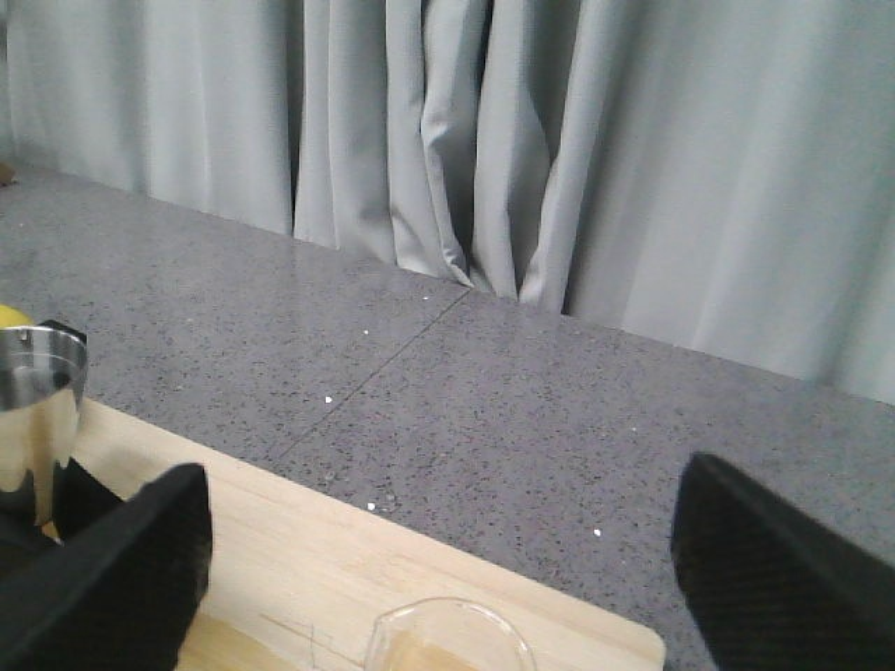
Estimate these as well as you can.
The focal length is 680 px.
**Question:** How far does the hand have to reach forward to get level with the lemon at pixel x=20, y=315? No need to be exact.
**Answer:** 23 cm

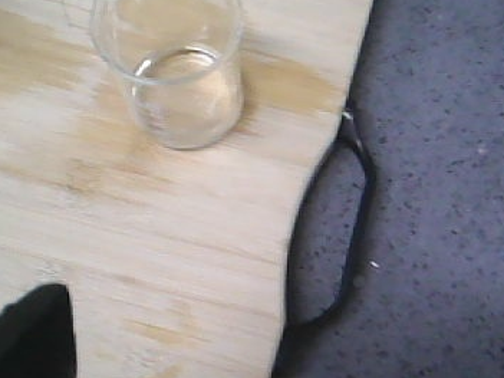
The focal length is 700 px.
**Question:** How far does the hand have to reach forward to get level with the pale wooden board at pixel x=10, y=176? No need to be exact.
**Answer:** 15 cm

